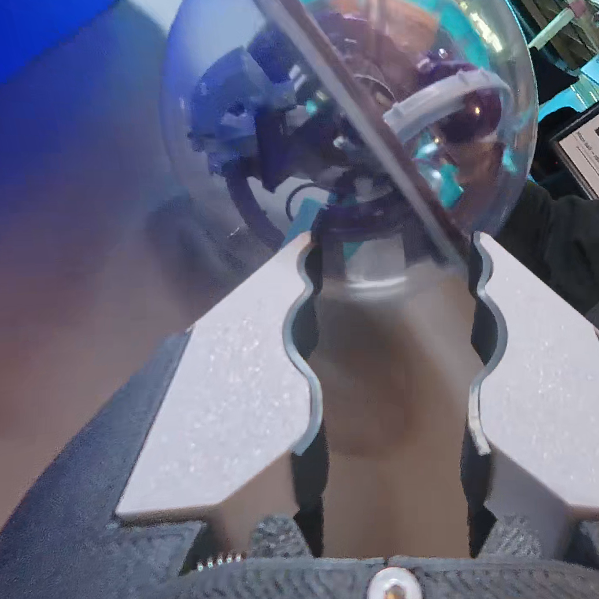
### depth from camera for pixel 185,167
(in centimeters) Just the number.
16.8

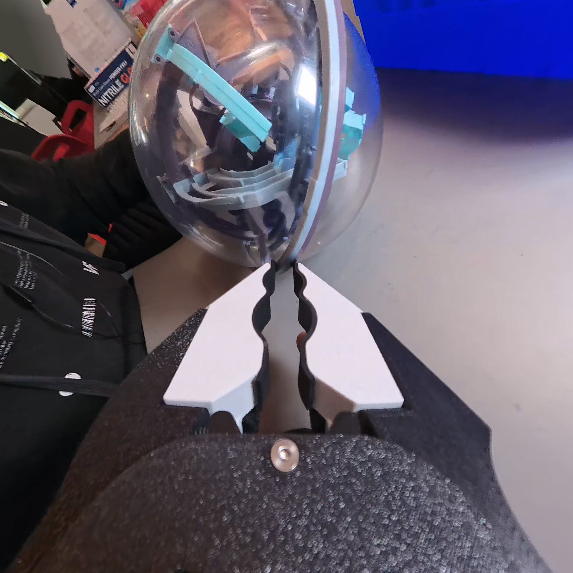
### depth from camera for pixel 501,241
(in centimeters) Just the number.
15.0

